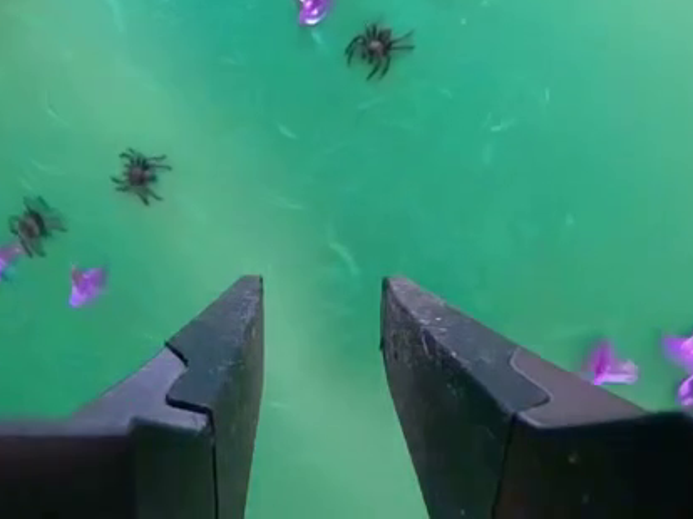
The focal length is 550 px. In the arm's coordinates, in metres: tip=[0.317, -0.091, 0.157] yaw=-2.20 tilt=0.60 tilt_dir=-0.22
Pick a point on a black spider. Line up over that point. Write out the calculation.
Black spider: pixel (143, 166)
Where the gripper would land: (392, 312)
Error right in the picture ~ -0.131 m
Error up in the picture ~ 0.078 m
Picture right, in the arm's axes = (cos(yaw), sin(yaw)) = (cos(-2.20), sin(-2.20)) = (-0.589, -0.808)
Picture up, in the arm's axes = (-sin(yaw), cos(yaw)) = (0.808, -0.589)
Move = error right * picture right + error up * picture up = -0.131 * (-0.589, -0.808) + 0.078 * (0.808, -0.589) = (0.140, 0.060) m
Goal = tip + move = (0.317, -0.091) + (0.140, 0.060) = (0.457, -0.031) m
Distance to move = sqrt(0.140**2 + 0.060**2) = 0.152 m
Lined up already (within 0.02 m)? 0.152 >= 0.02, so no
